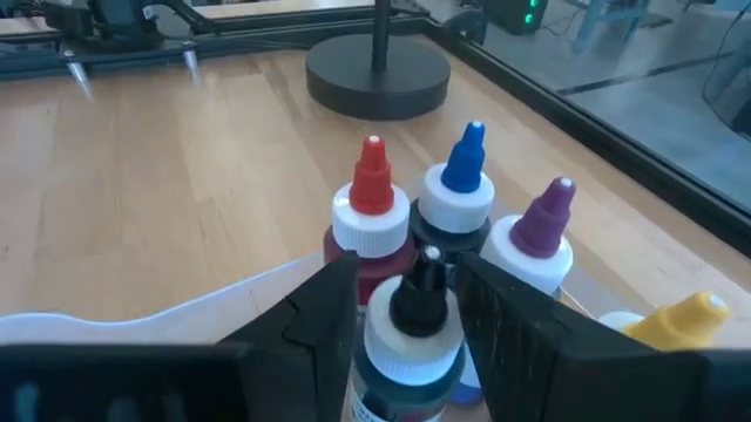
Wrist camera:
Operator: side-to-side offset of the small dark bottle at (407, 344) from fingertips
In meters, please.
Robot: Left 0.002 meters.
Operator: How far away does the small dark bottle at (407, 344) sit from the point where this was shot in meters?
Robot: 0.097 meters.
